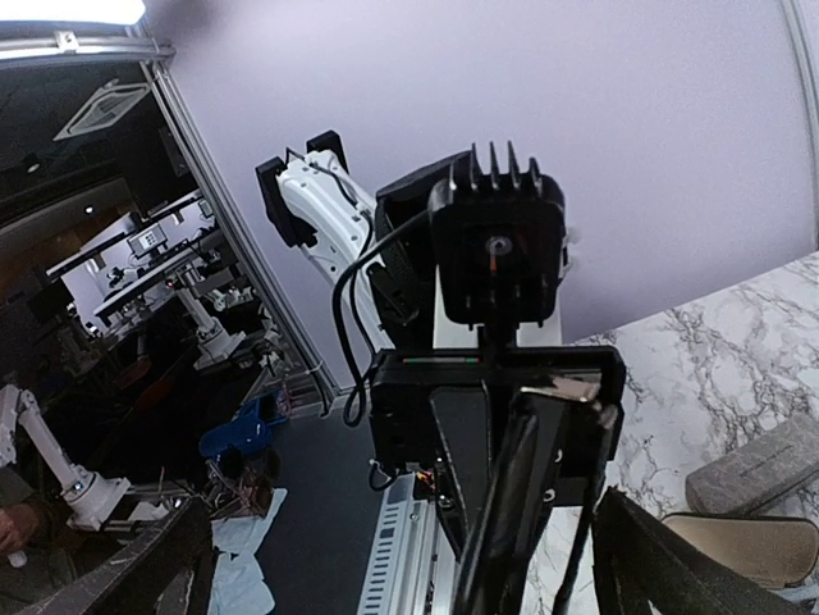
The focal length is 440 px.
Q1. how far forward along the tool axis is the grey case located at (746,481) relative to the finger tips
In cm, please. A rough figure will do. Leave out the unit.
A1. 13

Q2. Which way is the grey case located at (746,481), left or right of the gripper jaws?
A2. right

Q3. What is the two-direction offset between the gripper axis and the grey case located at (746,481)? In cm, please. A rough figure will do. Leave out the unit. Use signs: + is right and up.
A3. (32, -19)

